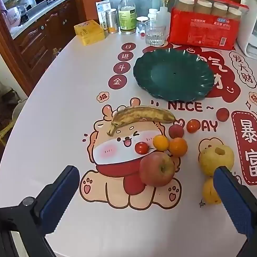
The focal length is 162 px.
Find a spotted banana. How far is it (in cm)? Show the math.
Location: (143, 116)
Opposite edges: (111, 123), (168, 110)
Apparent size = √((168 − 111)² + (123 − 110)²) = 58 px
Real size ≈ 13.3 cm
Distance = focal length × real size / apparent size = 162 × 13.3 / 58 = 37.1 cm
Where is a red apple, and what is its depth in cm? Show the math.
Location: (157, 170)
Opposite edges: (139, 169), (175, 169)
Apparent size = 175 − 139 = 36 px
Real size ≈ 6.5 cm
Distance = focal length × real size / apparent size = 162 × 6.5 / 36 = 29.2 cm
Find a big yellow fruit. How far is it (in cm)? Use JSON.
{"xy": [216, 159], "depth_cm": 27.1}
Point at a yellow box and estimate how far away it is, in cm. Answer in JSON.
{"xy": [90, 32], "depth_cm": 57.6}
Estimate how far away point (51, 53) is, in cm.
140.6
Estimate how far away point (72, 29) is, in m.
1.704
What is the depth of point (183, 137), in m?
0.362
